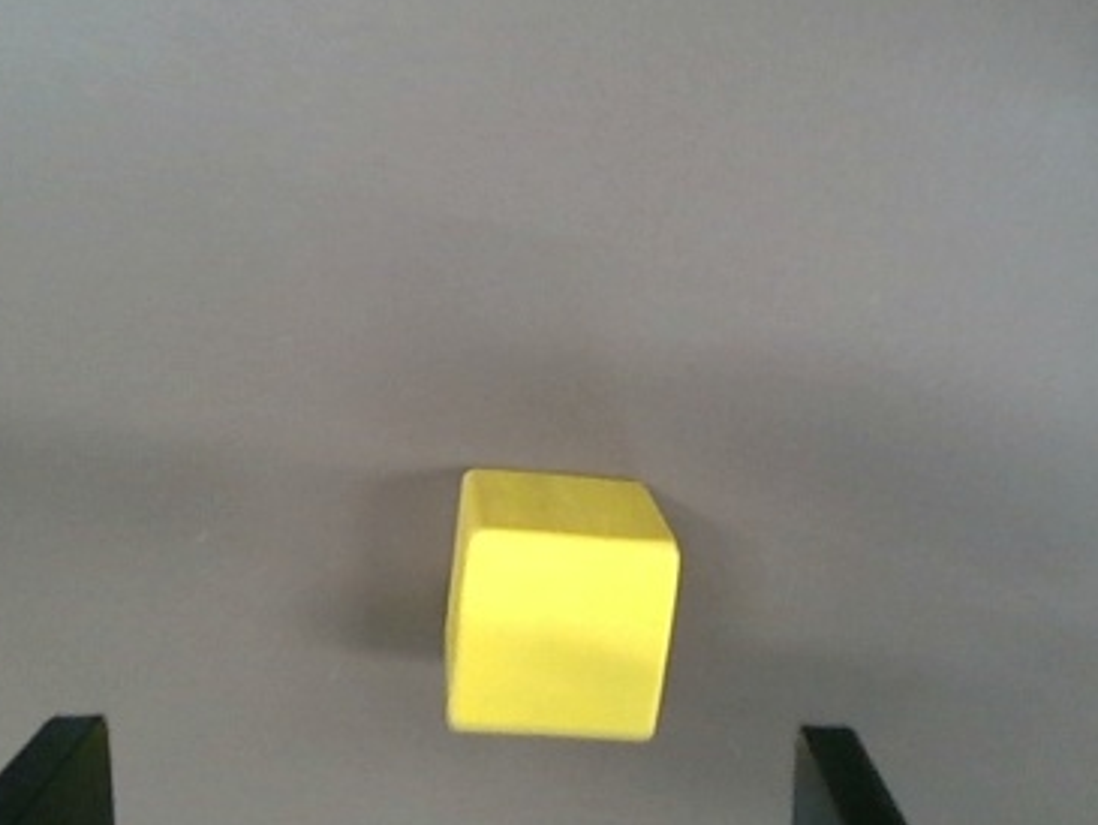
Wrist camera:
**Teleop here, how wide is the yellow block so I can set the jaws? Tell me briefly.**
Around 2.0 inches across.

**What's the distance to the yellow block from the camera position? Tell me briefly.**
About 10.5 inches from the camera.

